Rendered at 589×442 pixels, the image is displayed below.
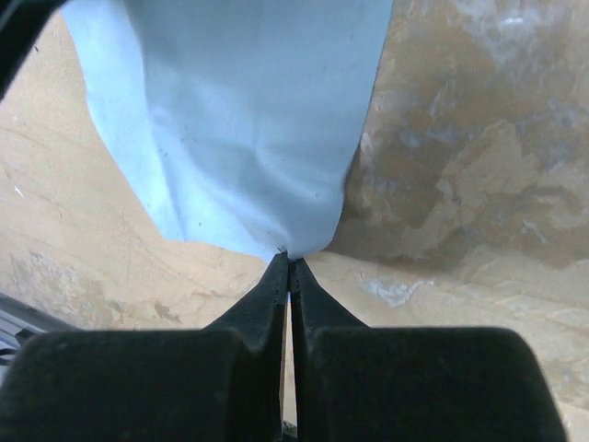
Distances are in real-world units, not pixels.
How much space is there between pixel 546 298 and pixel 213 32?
15.1 cm

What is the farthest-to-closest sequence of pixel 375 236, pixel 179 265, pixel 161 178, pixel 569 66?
pixel 179 265 > pixel 161 178 > pixel 375 236 > pixel 569 66

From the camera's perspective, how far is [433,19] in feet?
0.327

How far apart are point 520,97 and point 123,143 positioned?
16.6 centimetres

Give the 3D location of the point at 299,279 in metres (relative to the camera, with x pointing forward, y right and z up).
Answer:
(0.114, 0.000, -0.017)

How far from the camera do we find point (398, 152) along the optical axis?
123 mm

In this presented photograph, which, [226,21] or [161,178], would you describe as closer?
[226,21]

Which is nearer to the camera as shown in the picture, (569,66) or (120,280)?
(569,66)

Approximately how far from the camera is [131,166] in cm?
18.0

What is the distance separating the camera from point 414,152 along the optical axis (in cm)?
12.0

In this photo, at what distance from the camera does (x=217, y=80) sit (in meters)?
0.138

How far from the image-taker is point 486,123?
107mm

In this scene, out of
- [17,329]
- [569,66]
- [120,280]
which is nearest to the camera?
[569,66]

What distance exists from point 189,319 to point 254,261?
0.087 metres

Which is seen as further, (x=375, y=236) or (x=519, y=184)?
(x=375, y=236)

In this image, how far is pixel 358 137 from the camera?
0.414 feet

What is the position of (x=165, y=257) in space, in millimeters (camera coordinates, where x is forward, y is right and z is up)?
(213, -80, -19)

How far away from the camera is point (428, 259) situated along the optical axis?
0.453ft

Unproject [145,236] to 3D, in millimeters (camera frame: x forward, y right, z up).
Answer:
(211, -90, -6)

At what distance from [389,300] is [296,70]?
0.100 m

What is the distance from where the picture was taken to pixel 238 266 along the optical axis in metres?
0.188

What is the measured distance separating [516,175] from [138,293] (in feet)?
0.769
